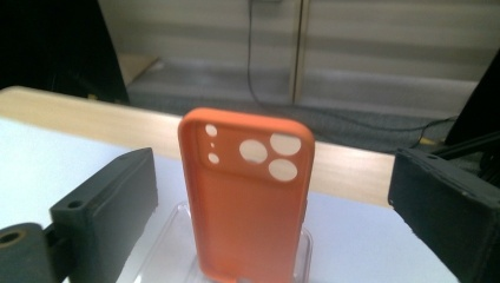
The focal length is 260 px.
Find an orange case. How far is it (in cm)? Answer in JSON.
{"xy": [247, 186], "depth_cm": 15.8}
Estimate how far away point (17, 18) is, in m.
1.07
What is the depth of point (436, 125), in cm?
143.7
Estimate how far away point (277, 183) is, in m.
0.15
